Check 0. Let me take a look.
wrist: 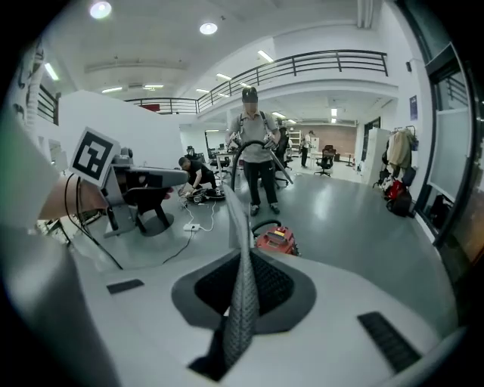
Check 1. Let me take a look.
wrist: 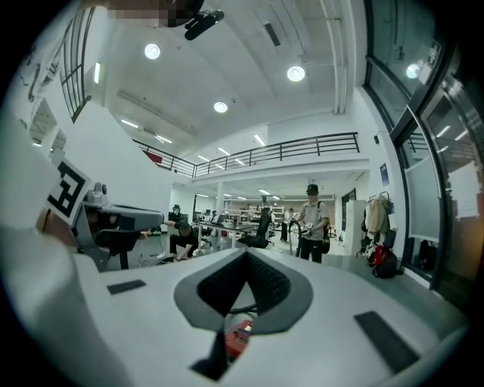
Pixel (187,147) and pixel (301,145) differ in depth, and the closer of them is pixel (301,145).
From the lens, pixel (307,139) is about 361 cm away.
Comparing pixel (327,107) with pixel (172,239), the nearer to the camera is pixel (172,239).
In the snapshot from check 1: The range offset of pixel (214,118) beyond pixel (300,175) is 200 cm.
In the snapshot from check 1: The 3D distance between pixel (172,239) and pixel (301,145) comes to 481 cm.
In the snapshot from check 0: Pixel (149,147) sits 283 cm from the camera.
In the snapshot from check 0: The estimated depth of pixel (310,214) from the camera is 150 cm.
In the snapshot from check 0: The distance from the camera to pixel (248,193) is 233 cm.
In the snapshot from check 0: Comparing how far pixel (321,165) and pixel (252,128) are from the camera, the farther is pixel (321,165).
